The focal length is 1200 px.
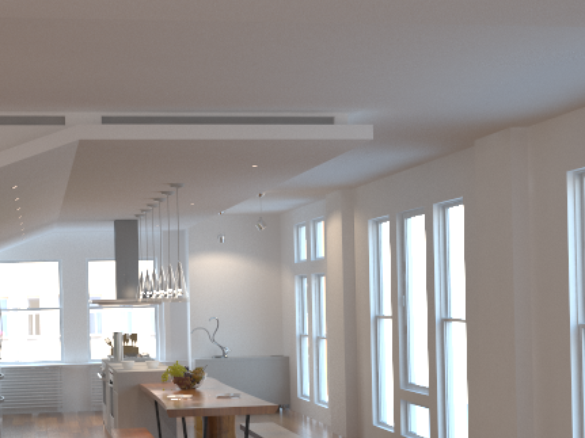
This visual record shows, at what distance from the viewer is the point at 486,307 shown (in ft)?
29.4

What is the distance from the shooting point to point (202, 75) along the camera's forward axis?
620 centimetres

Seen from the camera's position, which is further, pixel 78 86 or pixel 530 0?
pixel 78 86

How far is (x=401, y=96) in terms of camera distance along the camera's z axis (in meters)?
7.07

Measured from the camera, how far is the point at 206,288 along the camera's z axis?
1668 centimetres

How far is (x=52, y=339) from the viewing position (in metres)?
16.8

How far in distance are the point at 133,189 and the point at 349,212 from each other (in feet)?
11.0

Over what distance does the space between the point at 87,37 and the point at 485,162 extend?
4.42 m

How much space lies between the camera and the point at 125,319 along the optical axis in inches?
671

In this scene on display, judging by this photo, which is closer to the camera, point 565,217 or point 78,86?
point 78,86

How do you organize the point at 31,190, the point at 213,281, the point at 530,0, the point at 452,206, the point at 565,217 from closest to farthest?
the point at 530,0 → the point at 565,217 → the point at 31,190 → the point at 452,206 → the point at 213,281

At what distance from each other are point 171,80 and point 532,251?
3267 mm

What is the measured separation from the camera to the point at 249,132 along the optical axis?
736cm

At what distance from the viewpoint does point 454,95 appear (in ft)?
23.2

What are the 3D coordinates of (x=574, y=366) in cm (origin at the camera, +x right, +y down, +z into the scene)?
(183, 96, 784)

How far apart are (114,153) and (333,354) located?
6.16m

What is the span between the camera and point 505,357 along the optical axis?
8.59 meters

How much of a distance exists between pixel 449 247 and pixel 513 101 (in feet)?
10.6

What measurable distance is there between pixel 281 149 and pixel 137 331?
961cm

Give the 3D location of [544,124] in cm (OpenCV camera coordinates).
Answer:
(170, -63, 826)

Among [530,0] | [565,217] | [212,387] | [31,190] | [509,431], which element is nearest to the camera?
[530,0]

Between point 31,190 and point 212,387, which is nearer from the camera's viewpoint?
point 31,190

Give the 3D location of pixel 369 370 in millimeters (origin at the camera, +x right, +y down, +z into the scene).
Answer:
(804, 1585, 12499)
